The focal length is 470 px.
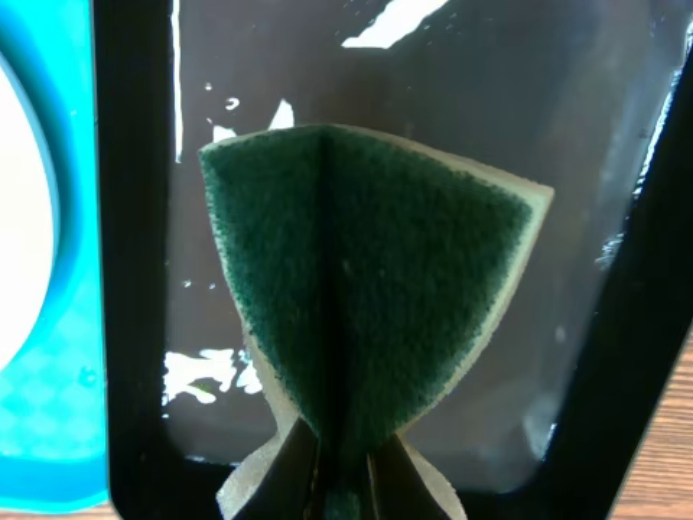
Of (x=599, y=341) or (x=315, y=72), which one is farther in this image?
(x=599, y=341)

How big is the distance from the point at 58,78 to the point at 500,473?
0.793ft

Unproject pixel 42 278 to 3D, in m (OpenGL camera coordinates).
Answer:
(-0.119, -0.007, -0.181)

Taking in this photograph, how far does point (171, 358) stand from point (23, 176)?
8.8 cm

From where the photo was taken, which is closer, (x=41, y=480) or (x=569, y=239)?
(x=569, y=239)

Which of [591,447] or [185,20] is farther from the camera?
[591,447]

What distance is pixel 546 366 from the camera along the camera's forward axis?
0.199 meters

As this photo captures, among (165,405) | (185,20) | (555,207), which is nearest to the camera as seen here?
(185,20)

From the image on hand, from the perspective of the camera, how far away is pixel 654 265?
166 millimetres

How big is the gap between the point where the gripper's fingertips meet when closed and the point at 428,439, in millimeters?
131

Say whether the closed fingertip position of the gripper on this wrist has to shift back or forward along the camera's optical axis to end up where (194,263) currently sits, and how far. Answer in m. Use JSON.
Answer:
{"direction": "forward", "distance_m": 0.086}

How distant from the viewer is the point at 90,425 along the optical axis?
0.682ft

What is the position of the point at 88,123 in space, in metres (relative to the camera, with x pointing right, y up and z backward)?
(-0.091, 0.048, -0.162)

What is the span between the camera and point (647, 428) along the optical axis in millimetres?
162

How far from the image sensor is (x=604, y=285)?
0.608 ft

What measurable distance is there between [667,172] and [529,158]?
47 mm

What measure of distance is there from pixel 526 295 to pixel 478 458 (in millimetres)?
83

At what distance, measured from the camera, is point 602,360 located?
187mm

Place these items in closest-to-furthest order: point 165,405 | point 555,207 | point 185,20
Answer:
point 185,20, point 555,207, point 165,405

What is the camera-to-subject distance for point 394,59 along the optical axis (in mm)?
157

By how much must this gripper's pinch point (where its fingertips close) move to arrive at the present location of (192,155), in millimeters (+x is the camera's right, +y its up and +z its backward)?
(-54, 72, -72)

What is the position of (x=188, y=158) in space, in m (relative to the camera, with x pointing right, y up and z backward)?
(-0.057, 0.037, -0.167)

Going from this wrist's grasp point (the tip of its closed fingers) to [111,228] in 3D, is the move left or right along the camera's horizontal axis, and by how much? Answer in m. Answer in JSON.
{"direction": "left", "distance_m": 0.070}

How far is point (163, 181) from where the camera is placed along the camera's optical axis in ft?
0.549

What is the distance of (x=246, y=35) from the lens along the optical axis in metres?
0.154

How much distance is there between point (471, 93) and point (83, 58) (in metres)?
0.132
